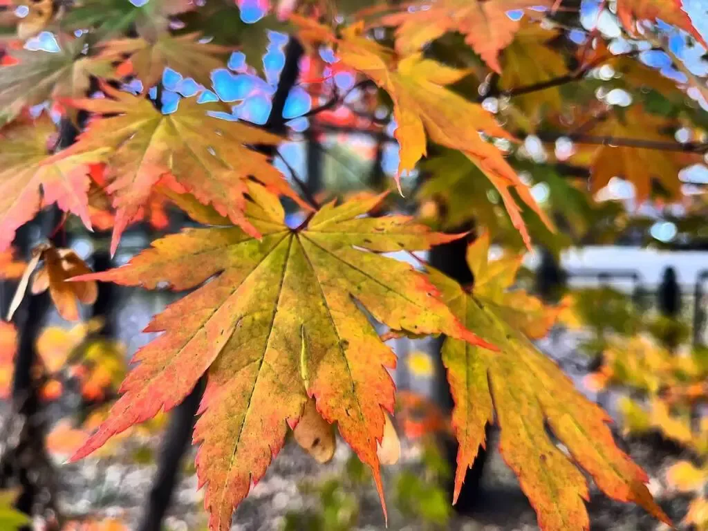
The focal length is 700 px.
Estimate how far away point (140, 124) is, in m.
0.14
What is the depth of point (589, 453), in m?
0.13
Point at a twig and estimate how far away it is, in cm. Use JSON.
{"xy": [299, 182], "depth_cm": 16.3}
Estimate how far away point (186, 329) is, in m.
0.12
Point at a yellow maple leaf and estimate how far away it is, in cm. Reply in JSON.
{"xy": [430, 112], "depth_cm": 14.1}
